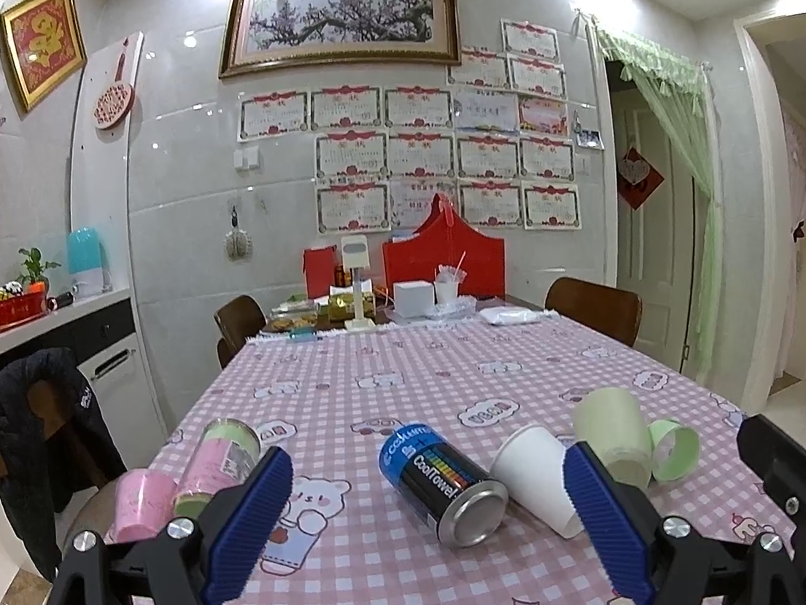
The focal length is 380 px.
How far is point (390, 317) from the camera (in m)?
1.022
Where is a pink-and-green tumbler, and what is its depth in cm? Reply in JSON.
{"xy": [217, 464], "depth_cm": 27.6}
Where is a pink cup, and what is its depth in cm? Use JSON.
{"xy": [137, 504], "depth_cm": 22.0}
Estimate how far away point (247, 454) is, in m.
0.324
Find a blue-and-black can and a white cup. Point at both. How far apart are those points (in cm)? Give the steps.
Blue-and-black can: pixel (444, 489), depth ≈ 26.2 cm
White cup: pixel (536, 486), depth ≈ 27.9 cm
Difference in the image plane ≈ 7.5 cm
Depth difference = 27.9 - 26.2 = 1.7 cm
Straight-line distance = √(difference in the image plane² + depth difference²) = √(7.5² + 1.7²) = 7.7 cm
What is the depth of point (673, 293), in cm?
202.7
